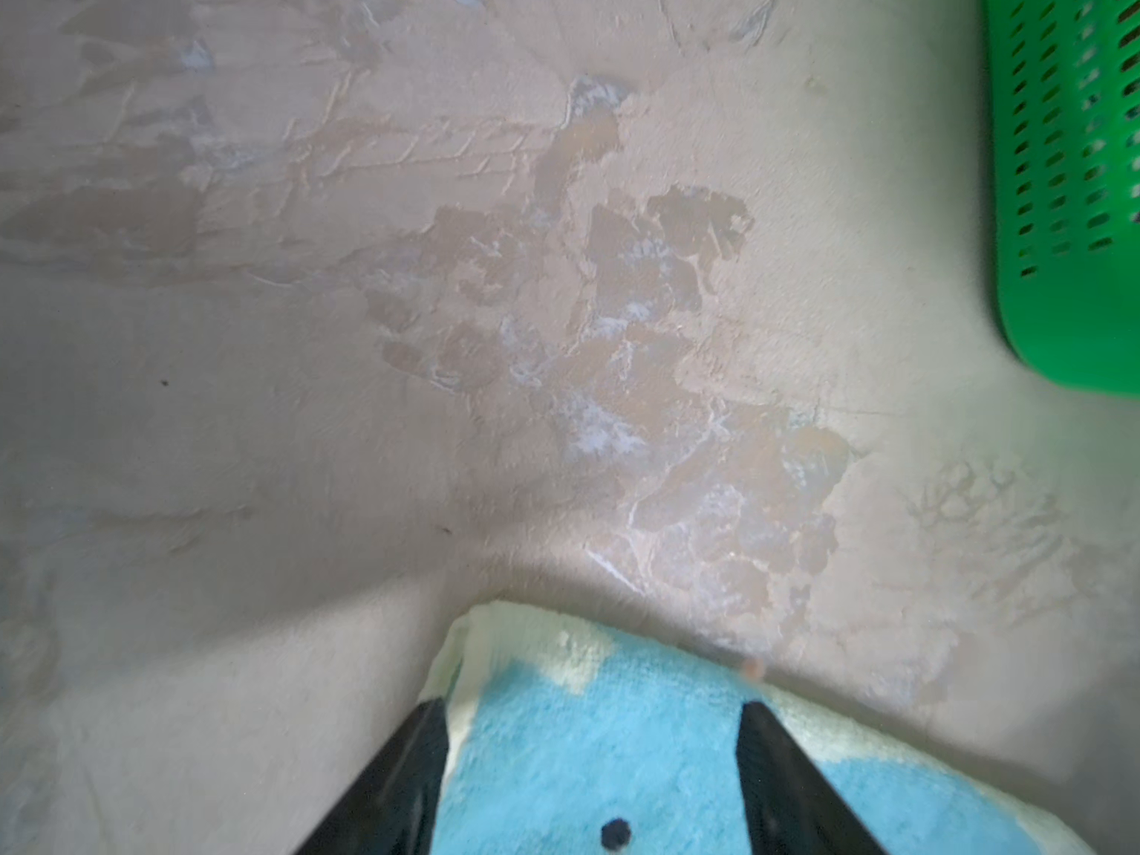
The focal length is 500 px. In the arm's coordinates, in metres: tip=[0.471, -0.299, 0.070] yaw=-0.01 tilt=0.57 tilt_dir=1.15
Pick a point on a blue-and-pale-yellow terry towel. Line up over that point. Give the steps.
Blue-and-pale-yellow terry towel: at (593, 723)
Going straight down, the gripper lands at: (544, 591)
Offset right in the picture ≈ 0.010 m
Offset up in the picture ≈ -0.029 m
Picture right, in the arm's axes = (cos(yaw), sin(yaw)) = (cos(-0.01), sin(-0.01)) = (1.000, -0.010)
Picture up, in the arm's axes = (-sin(yaw), cos(yaw)) = (0.010, 1.000)
Move = offset right * picture right + offset up * picture up = 0.010 * (1.000, -0.010) + (-0.029) * (0.010, 1.000) = (0.010, -0.029) m
Target = tip + move = (0.471, -0.299) + (0.010, -0.029) = (0.481, -0.328) m
Distance to move = sqrt(0.010^2 + (-0.029)^2) = 0.031 m
Lined up to begin with (within 0.02 m)? 0.031 >= 0.02, so no
